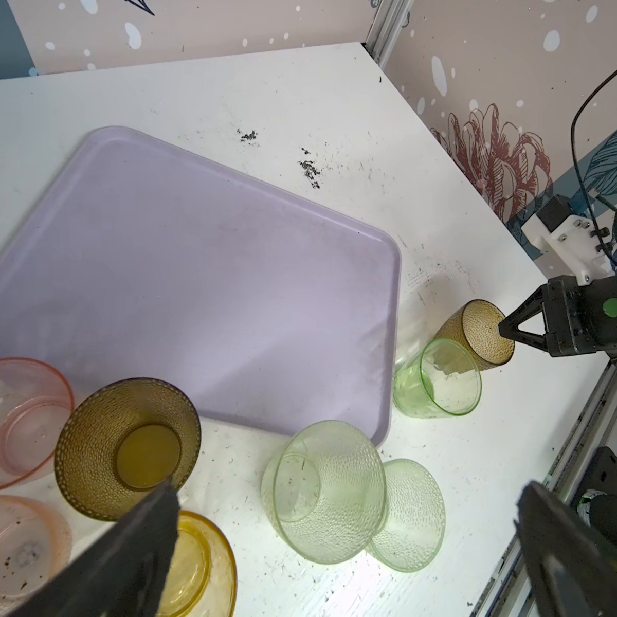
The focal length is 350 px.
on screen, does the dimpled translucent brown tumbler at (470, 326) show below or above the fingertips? Above
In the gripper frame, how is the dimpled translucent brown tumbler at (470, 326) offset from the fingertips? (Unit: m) Right by 0.140 meters, down by 0.108 meters and forward by 0.268 meters
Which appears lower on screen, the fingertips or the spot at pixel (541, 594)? The spot at pixel (541, 594)
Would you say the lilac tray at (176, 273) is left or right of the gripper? Left
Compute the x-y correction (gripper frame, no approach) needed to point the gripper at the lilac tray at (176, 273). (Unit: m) Left by 0.173 meters and down by 0.050 meters
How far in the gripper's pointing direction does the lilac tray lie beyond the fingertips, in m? 0.275 meters
